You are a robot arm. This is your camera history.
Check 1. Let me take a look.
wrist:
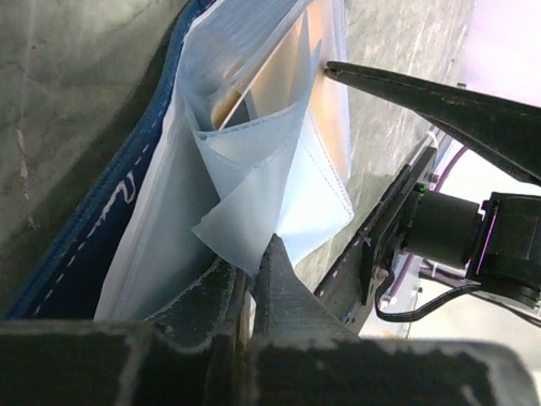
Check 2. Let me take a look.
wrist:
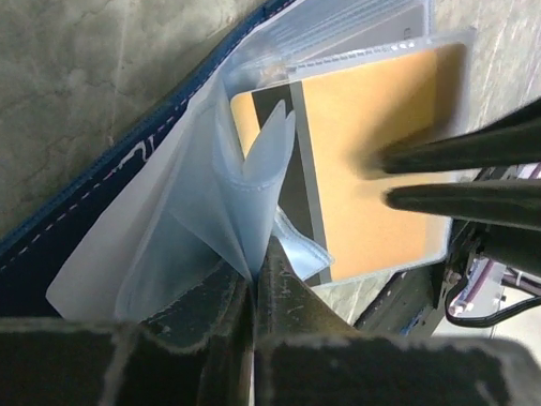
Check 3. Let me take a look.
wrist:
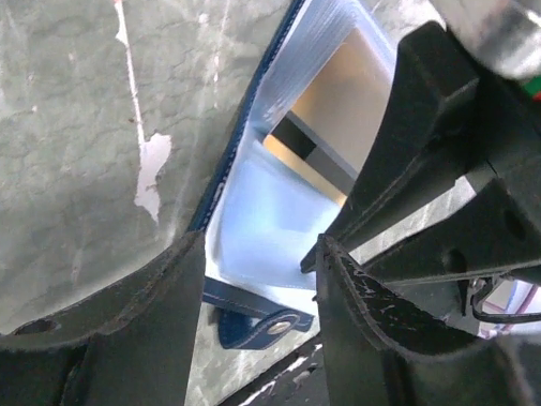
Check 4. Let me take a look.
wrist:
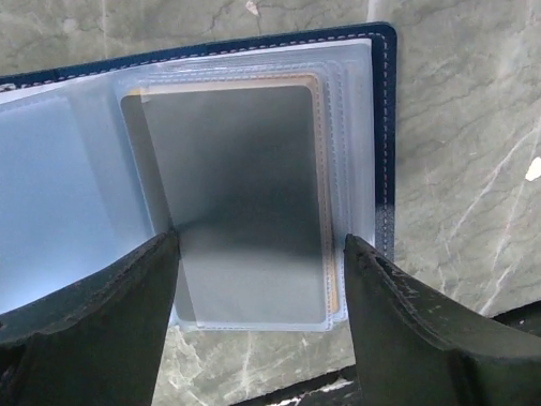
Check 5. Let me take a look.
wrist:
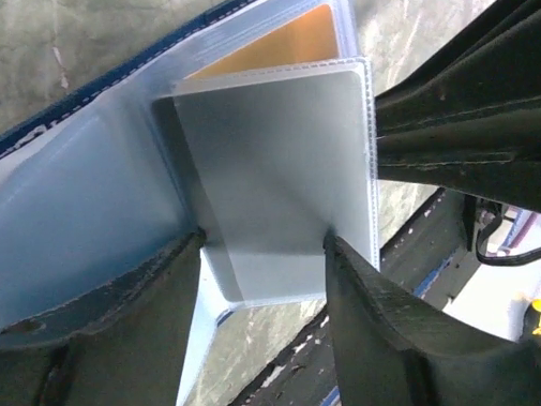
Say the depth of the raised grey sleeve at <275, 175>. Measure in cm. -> Roughly 13.6 centimetres
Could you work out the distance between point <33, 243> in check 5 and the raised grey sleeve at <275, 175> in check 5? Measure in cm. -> Roughly 6.6 centimetres
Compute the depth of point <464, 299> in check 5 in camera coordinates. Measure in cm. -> Roughly 41.3 centimetres
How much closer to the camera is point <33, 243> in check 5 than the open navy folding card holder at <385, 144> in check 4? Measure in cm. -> 3.6 centimetres
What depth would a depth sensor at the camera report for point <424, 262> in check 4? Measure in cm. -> Roughly 19.3 centimetres
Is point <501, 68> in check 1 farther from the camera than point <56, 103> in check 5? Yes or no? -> Yes
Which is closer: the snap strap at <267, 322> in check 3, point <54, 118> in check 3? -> Point <54, 118> in check 3
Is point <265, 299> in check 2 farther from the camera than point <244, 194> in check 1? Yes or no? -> No
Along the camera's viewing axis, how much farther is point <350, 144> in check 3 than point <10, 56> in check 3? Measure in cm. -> Roughly 9.6 centimetres
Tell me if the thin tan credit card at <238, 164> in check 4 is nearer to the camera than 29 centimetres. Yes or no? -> Yes
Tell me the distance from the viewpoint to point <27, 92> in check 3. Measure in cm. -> Roughly 13.7 centimetres
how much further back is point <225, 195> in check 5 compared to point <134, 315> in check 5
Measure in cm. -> Roughly 5.5 centimetres
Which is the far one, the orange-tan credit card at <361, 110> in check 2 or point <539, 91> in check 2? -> Point <539, 91> in check 2
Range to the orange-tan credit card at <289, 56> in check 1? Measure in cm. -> Roughly 13.1 centimetres
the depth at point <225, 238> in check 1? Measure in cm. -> Roughly 12.1 centimetres
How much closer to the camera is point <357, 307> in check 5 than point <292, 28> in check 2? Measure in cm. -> 3.8 centimetres
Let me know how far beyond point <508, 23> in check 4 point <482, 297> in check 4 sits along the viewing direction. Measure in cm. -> Roughly 6.1 centimetres
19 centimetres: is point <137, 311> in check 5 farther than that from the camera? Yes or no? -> No
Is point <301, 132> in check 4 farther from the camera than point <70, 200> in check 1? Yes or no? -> Yes
